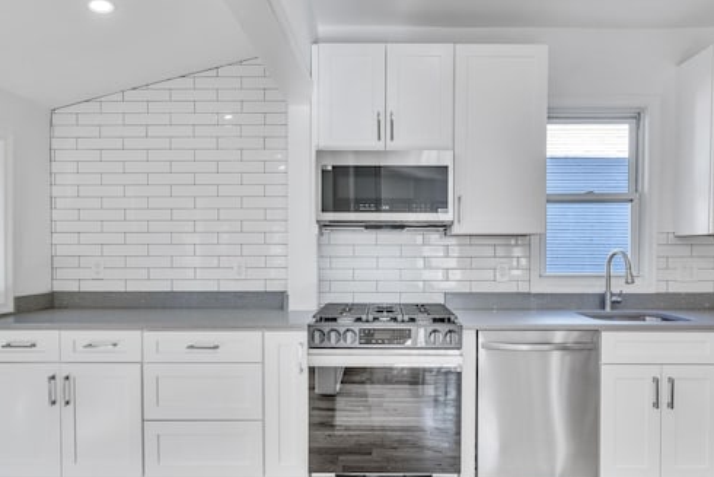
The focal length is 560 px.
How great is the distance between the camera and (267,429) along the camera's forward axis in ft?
9.18

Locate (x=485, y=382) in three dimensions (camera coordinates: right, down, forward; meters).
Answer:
(0.65, 0.72, 2.73)

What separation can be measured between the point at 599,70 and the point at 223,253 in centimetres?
259

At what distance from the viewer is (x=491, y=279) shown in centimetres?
342

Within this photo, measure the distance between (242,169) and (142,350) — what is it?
1.26 m

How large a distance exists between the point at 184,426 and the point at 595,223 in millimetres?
2686

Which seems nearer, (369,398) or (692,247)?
(369,398)

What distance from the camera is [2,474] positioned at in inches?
111

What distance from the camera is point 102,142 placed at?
355 cm

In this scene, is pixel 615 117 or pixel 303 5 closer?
pixel 303 5

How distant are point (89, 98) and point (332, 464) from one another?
263 centimetres

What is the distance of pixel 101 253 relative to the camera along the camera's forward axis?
353 centimetres

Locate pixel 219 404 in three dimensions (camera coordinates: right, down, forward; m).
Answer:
(-0.69, 0.84, 2.80)

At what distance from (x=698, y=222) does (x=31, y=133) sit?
3898 mm

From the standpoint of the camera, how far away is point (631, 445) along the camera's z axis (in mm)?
2671

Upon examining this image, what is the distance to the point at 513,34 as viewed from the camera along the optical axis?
345 centimetres

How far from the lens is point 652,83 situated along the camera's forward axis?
11.1 ft

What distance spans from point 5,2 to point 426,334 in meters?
2.34

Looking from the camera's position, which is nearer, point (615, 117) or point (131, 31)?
point (131, 31)

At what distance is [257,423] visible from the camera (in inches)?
110

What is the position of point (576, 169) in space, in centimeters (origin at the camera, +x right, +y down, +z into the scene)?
(139, -43, 349)
